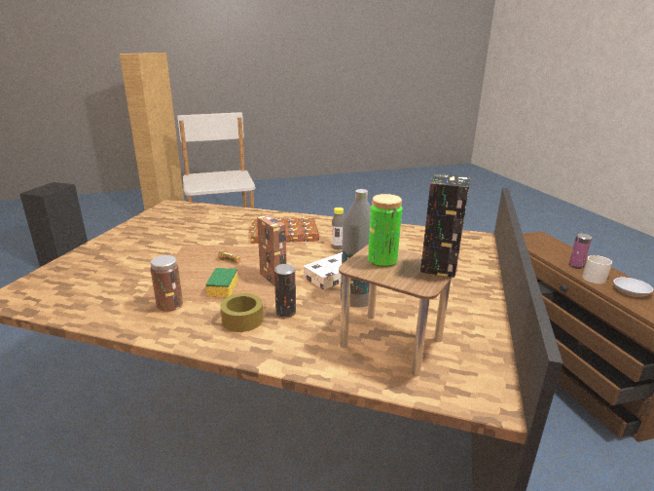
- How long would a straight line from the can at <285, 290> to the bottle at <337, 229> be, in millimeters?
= 451
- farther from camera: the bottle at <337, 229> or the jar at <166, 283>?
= bottle
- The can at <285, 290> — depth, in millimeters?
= 1118
